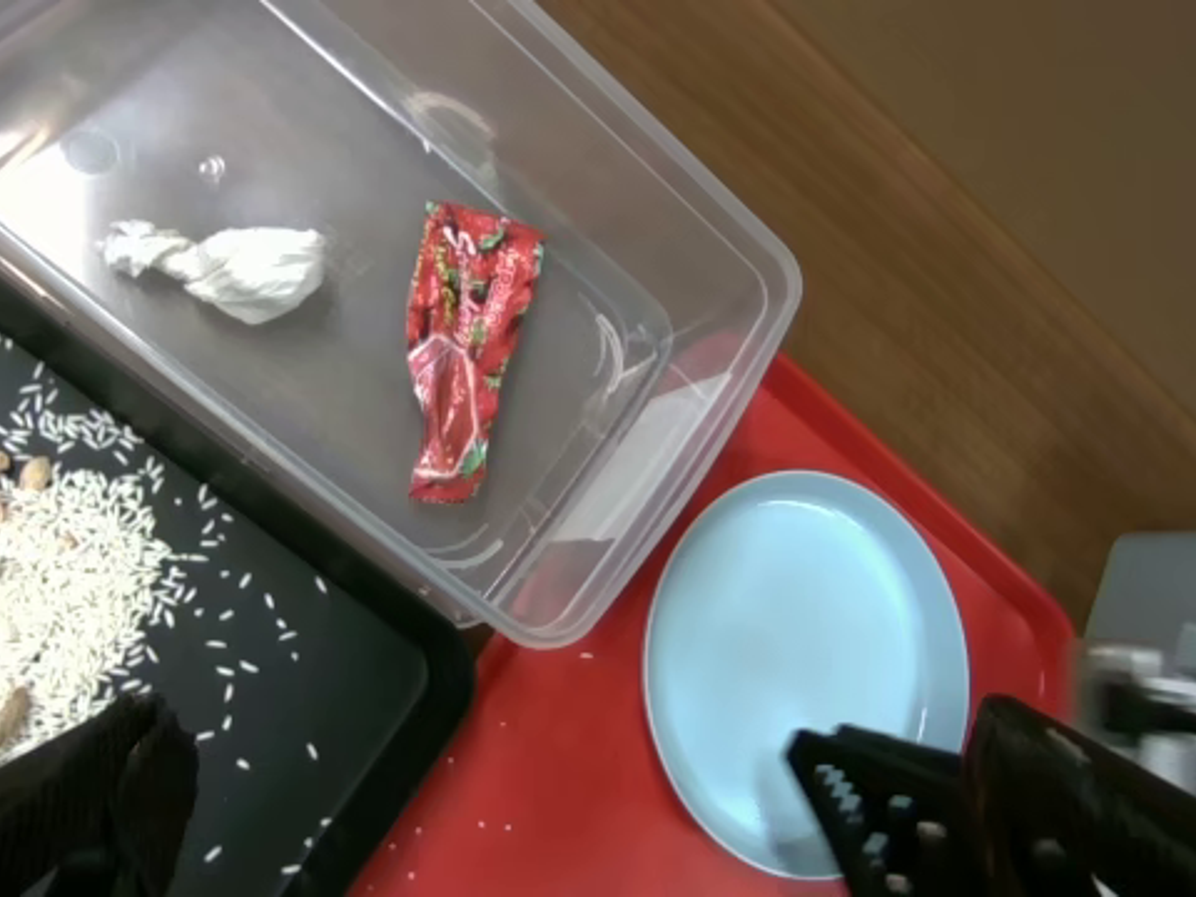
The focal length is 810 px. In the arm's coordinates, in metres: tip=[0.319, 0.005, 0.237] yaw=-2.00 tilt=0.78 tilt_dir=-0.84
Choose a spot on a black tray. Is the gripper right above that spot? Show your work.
Black tray: pixel (370, 698)
Going straight down, the gripper lands at: (341, 673)
Gap right in the picture ~ 0.012 m
Gap up in the picture ~ -0.009 m
Picture right, in the arm's axes = (cos(yaw), sin(yaw)) = (cos(-2.00), sin(-2.00)) = (-0.416, -0.909)
Picture up, in the arm's axes = (-sin(yaw), cos(yaw)) = (0.909, -0.416)
Move = gap right * picture right + gap up * picture up = 0.012 * (-0.416, -0.909) + (-0.009) * (0.909, -0.416) = (-0.013, -0.007) m
Goal = tip + move = (0.319, 0.005) + (-0.013, -0.007) = (0.306, -0.002) m
Length of the move = sqrt((-0.013)**2 + (-0.007)**2) = 0.015 m
Lined up (within 0.02 m)? 0.015 < 0.02, so yes
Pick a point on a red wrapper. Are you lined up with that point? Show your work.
Red wrapper: pixel (482, 252)
Going straight down, the gripper lands at: (341, 673)
Gap right in the picture ~ 0.045 m
Gap up in the picture ~ 0.183 m
Picture right, in the arm's axes = (cos(yaw), sin(yaw)) = (cos(-2.00), sin(-2.00)) = (-0.416, -0.909)
Picture up, in the arm's axes = (-sin(yaw), cos(yaw)) = (0.909, -0.416)
Move = gap right * picture right + gap up * picture up = 0.045 * (-0.416, -0.909) + 0.183 * (0.909, -0.416) = (0.148, -0.117) m
Goal = tip + move = (0.319, 0.005) + (0.148, -0.117) = (0.467, -0.112) m
Length of the move = sqrt(0.148**2 + (-0.117)**2) = 0.189 m
Lined up (within 0.02 m)? 0.189 >= 0.02, so no
